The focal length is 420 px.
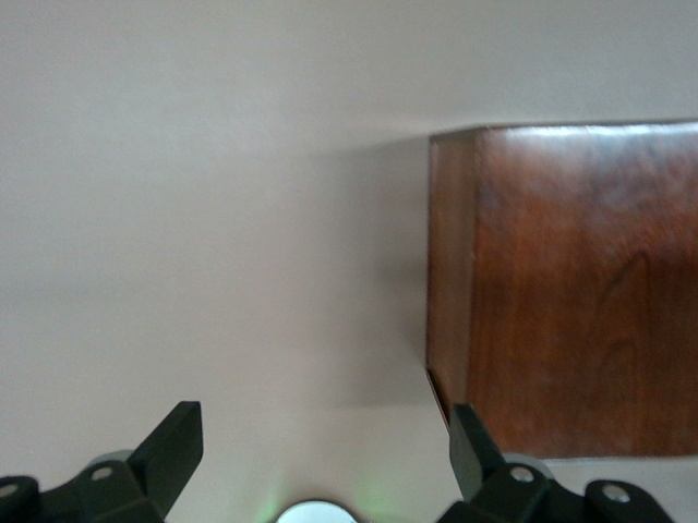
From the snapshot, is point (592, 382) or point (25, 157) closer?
point (592, 382)

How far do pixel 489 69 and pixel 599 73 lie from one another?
0.145m

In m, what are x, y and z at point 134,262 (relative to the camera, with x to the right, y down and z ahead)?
(-0.309, -0.006, 0.598)

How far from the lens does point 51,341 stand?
2.053ft

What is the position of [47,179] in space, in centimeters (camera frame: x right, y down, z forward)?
(-41.2, -11.8, 56.6)

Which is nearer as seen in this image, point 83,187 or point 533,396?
point 533,396

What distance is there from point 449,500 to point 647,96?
684mm

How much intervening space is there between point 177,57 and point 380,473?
2.252ft

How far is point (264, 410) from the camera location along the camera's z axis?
663 millimetres

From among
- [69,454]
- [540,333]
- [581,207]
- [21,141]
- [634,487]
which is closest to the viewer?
[634,487]

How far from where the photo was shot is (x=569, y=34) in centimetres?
53.2

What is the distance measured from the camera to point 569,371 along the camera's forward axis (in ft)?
1.362

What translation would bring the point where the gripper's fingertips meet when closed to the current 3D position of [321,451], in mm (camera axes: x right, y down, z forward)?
(-40, 240, 521)

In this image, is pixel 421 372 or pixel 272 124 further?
pixel 421 372

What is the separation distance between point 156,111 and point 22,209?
0.235 m

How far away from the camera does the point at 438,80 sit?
543 millimetres

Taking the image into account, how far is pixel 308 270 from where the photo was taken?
60.6 cm

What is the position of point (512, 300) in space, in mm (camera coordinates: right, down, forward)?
(149, 32, 395)

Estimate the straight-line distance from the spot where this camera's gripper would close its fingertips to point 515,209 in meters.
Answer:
0.284

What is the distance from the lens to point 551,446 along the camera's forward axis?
0.438 meters

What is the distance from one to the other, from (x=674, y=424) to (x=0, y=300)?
2.849 feet

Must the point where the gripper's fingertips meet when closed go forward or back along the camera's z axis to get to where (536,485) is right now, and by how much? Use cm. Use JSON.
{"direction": "back", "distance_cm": 6.1}

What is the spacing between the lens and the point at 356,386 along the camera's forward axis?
65.5 centimetres

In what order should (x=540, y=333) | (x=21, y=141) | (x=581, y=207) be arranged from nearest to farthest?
(x=581, y=207)
(x=540, y=333)
(x=21, y=141)

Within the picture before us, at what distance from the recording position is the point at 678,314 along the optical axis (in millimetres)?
402

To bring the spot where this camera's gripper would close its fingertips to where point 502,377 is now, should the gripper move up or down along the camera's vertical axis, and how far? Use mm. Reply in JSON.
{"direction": "down", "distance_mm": 48}

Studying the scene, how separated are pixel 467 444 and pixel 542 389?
34.0 cm
